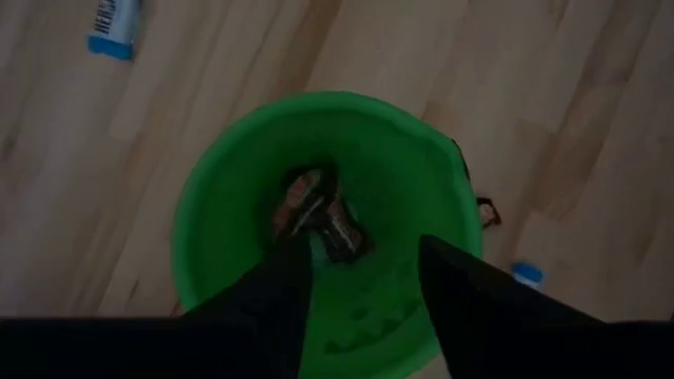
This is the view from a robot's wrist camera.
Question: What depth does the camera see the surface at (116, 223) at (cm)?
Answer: 29.6 cm

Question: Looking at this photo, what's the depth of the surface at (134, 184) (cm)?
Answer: 29.6 cm

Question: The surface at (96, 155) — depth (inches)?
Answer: 11.5 in

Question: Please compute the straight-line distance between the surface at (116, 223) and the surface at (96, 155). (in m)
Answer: 0.062 m

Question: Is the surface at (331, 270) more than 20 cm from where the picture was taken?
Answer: Yes

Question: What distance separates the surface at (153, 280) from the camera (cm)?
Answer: 30.2 cm

